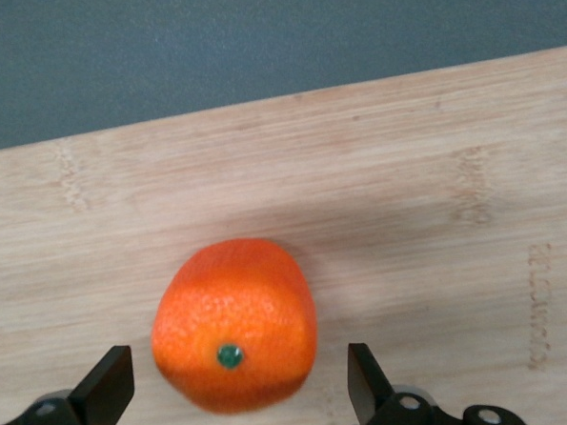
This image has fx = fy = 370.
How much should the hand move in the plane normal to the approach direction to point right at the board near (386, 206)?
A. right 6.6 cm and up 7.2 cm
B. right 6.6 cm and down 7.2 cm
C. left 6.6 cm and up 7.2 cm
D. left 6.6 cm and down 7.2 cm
A
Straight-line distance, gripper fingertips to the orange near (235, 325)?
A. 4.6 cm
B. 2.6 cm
A
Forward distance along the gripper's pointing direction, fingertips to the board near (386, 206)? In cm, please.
1.2 cm
